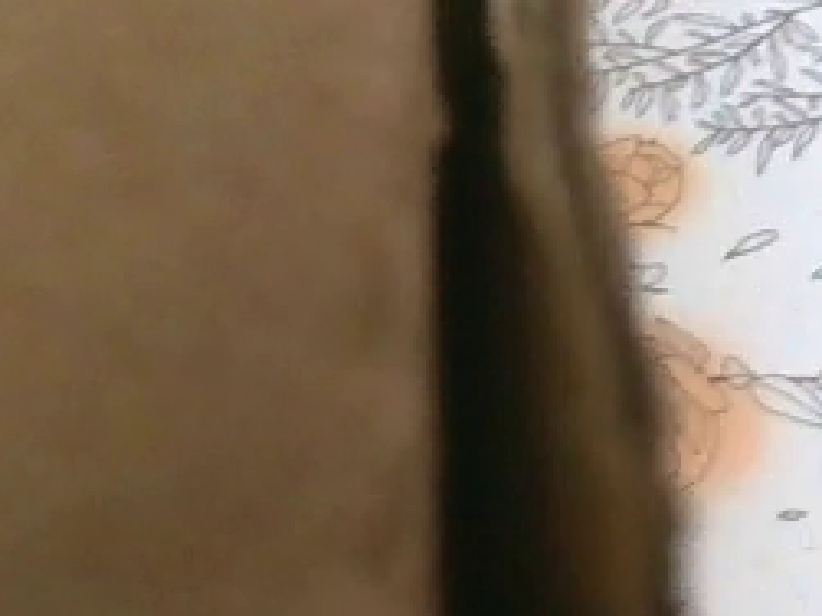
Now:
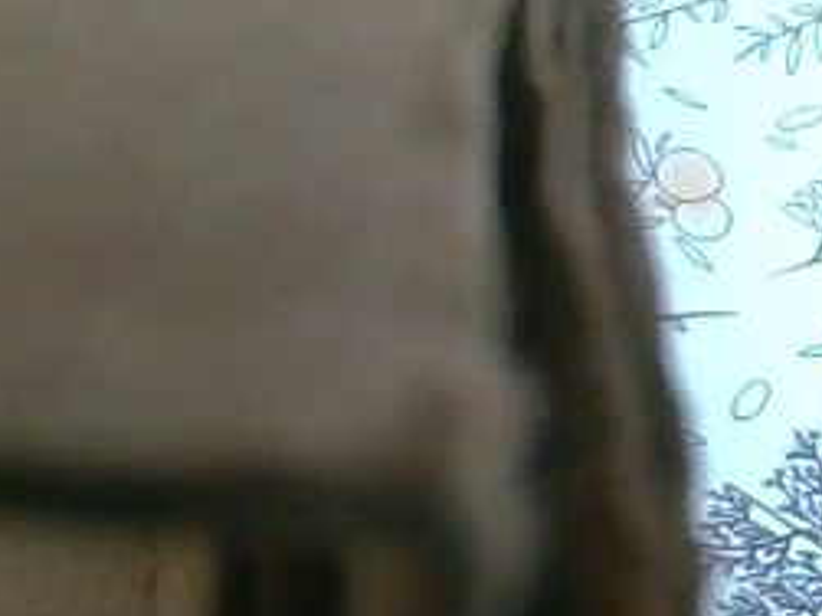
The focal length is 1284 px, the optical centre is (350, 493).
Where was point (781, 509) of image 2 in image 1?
out of view
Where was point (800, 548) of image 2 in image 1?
out of view
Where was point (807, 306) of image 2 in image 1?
out of view
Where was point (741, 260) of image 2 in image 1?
out of view
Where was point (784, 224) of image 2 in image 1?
out of view
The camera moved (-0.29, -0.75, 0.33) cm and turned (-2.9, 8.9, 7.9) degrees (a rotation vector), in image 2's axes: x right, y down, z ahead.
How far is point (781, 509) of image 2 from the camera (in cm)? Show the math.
In image 1: out of view, so can't triangulate
Depth ≈ 17.1 cm
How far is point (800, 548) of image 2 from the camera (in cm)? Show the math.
In image 1: out of view, so can't triangulate
Depth ≈ 16.9 cm
